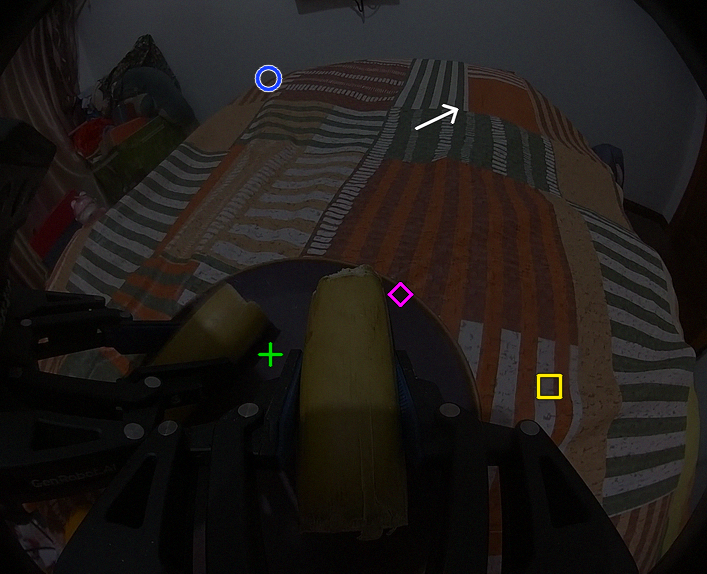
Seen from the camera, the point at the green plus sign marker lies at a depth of 14.0 centimetres.
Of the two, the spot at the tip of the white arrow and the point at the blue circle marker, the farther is the point at the blue circle marker.
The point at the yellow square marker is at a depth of 10.7 centimetres.
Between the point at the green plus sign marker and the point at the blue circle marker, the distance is 134.5 centimetres.
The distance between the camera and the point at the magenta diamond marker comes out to 13.7 centimetres.
